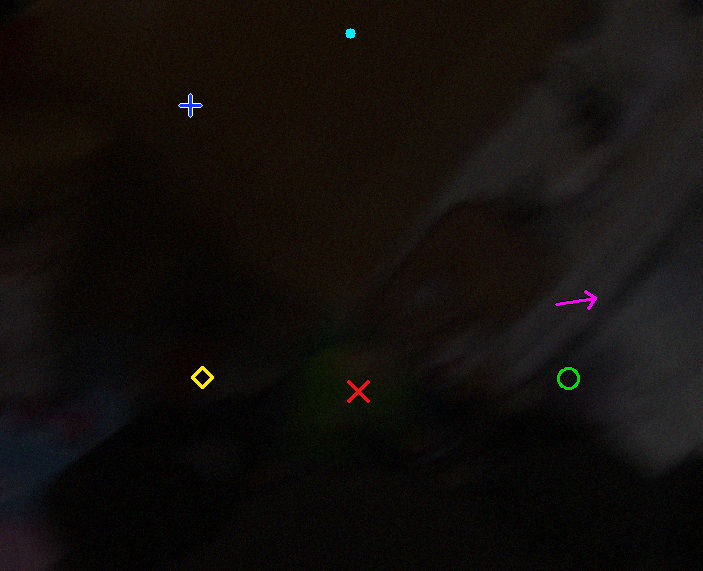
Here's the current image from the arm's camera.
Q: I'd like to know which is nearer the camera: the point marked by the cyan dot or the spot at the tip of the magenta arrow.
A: the point marked by the cyan dot
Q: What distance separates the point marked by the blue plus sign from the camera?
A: 6.8 in
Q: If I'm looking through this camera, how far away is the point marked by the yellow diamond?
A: 5.6 in
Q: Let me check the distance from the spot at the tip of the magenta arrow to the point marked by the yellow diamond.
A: 26.6 in
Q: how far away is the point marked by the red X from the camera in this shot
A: 5.7 in
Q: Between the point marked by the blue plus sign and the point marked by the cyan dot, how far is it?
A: 4.8 in
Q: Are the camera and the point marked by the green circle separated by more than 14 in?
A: yes
